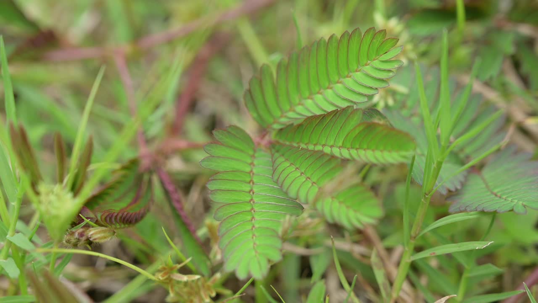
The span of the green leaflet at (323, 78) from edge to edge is 1.4cm.
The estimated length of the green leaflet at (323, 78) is 3.4cm.
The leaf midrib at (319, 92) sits 13.2cm from the camera.
